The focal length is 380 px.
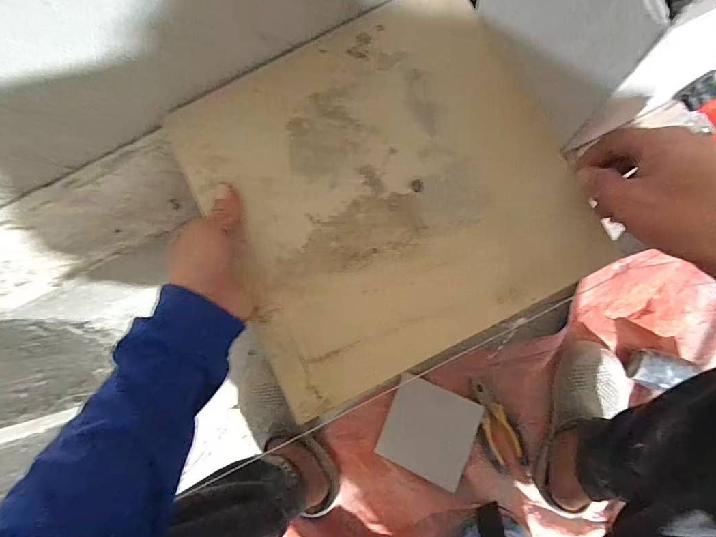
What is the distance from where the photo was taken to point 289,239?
33.3cm

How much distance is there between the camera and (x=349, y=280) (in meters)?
0.33

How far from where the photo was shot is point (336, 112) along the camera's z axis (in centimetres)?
33.9

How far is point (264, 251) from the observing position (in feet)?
1.10

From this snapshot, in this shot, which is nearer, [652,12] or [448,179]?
[652,12]

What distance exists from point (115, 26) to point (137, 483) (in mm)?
315

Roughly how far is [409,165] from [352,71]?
103 mm

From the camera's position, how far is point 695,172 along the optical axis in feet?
0.66

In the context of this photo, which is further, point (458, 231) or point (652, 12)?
point (458, 231)

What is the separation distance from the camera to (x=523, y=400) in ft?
2.11

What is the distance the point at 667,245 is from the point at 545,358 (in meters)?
0.46

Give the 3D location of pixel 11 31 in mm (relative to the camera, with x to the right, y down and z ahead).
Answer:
(-224, -155, 261)

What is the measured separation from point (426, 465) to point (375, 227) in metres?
0.51

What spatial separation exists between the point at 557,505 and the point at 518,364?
0.22 meters

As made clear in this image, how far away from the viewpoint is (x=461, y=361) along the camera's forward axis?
0.67 m

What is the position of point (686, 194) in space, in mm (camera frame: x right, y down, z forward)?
(190, -43, 204)

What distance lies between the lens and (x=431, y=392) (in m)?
0.67

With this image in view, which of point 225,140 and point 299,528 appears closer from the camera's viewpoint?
point 225,140

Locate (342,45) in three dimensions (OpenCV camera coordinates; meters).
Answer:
(-0.014, -0.205, 0.341)

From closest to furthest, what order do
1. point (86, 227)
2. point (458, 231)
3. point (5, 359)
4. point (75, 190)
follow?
1. point (458, 231)
2. point (75, 190)
3. point (86, 227)
4. point (5, 359)

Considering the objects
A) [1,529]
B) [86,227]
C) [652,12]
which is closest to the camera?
[652,12]

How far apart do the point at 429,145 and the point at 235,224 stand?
18.3cm

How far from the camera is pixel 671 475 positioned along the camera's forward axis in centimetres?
33.4
